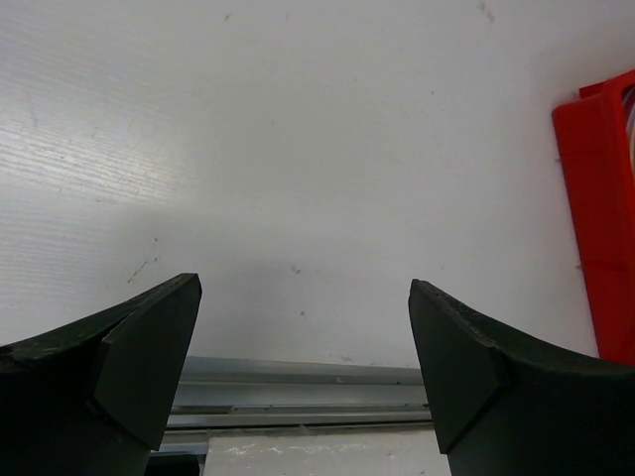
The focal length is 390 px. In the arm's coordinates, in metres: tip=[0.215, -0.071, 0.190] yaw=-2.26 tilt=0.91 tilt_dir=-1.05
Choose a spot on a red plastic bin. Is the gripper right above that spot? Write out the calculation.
Red plastic bin: at (589, 124)
Where the gripper would land: (216, 251)
Error right in the image ~ 0.384 m
Error up in the image ~ 0.133 m
Image right, in the arm's axes = (cos(yaw), sin(yaw)) = (cos(-2.26), sin(-2.26)) = (-0.636, -0.772)
Image up, in the arm's axes = (-sin(yaw), cos(yaw)) = (0.772, -0.636)
Move = error right * image right + error up * image up = 0.384 * (-0.636, -0.772) + 0.133 * (0.772, -0.636) = (-0.142, -0.381) m
Goal = tip + move = (0.215, -0.071) + (-0.142, -0.381) = (0.073, -0.452) m
Distance to move = sqrt((-0.142)**2 + (-0.381)**2) = 0.407 m
Lined up (within 0.02 m)? 0.407 >= 0.02, so no
